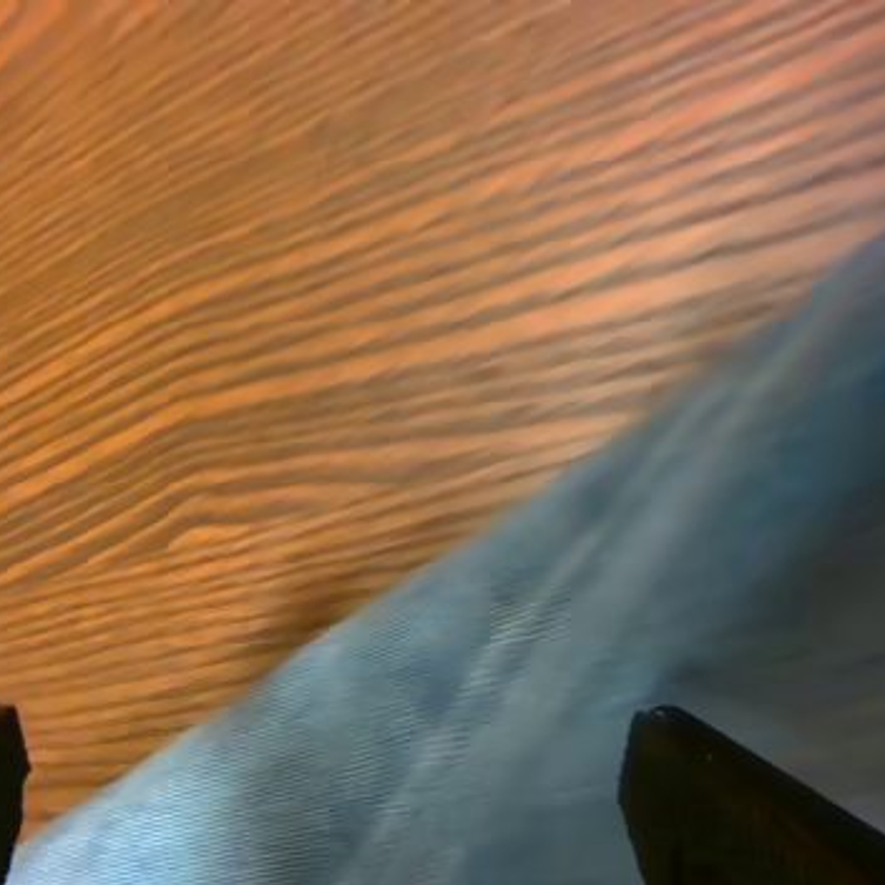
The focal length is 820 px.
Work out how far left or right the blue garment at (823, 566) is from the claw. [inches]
2.6 inches to the right
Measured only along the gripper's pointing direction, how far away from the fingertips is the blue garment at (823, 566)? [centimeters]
1.8 centimeters
